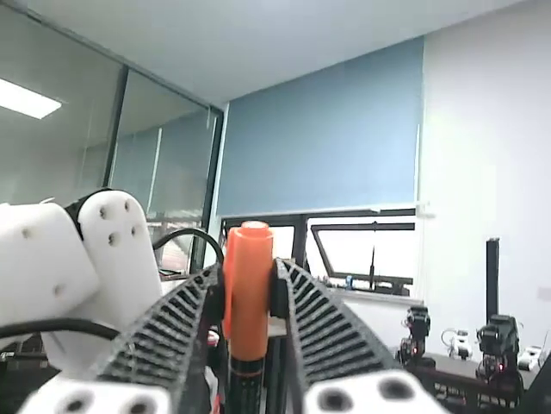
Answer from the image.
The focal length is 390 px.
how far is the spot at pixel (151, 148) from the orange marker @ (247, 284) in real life 3.31 metres
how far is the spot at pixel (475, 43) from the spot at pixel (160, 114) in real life 2.37 metres
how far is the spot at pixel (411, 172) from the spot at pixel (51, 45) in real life 2.59 metres
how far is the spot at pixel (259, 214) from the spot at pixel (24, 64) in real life 1.93 metres
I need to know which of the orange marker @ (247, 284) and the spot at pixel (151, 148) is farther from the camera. the spot at pixel (151, 148)
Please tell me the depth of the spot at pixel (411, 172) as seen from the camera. 2.27 metres
